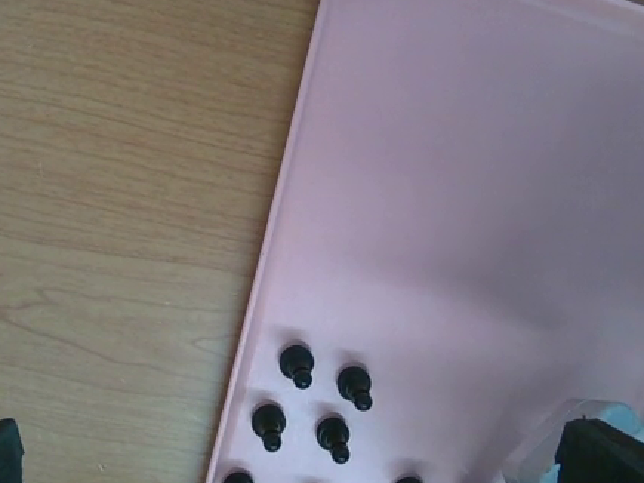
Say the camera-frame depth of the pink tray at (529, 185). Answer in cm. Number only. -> 27
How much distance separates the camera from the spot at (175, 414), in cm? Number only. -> 26
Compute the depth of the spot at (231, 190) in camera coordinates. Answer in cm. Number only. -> 25
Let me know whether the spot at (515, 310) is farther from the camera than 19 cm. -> yes
